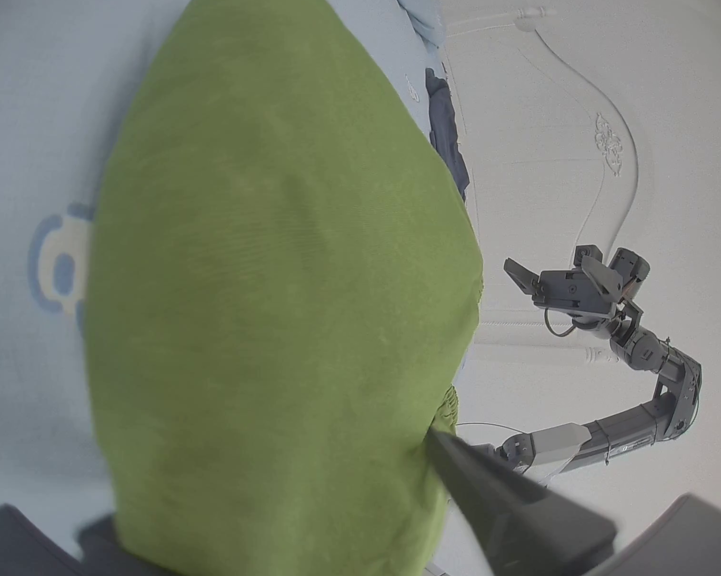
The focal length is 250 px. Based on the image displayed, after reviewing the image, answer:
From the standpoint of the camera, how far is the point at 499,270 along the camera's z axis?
779mm

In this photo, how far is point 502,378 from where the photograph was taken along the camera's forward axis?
74.1 centimetres

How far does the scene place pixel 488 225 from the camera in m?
0.791

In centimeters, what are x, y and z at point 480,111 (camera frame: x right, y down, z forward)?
(44.8, -66.2, 76.9)

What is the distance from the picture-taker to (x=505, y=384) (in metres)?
0.734

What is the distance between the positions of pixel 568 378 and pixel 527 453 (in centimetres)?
49.8

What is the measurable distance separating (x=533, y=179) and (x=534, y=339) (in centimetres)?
53.4

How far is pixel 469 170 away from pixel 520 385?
763 mm

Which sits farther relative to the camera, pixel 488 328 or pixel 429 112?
pixel 488 328

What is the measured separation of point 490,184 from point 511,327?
49.4cm

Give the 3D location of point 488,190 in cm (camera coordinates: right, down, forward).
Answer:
(44.2, -34.3, 78.2)

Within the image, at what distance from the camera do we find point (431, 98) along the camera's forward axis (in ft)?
1.420

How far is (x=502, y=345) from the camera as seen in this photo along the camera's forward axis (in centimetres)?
76.7

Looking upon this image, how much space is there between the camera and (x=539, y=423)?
67.6cm

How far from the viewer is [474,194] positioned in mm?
807

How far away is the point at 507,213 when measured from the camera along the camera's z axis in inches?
29.74

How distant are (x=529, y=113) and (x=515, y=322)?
741 mm

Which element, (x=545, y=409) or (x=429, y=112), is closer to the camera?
(x=429, y=112)

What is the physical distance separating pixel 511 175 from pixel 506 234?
0.208 meters

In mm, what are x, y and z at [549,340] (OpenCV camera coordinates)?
(626, 161, 691)
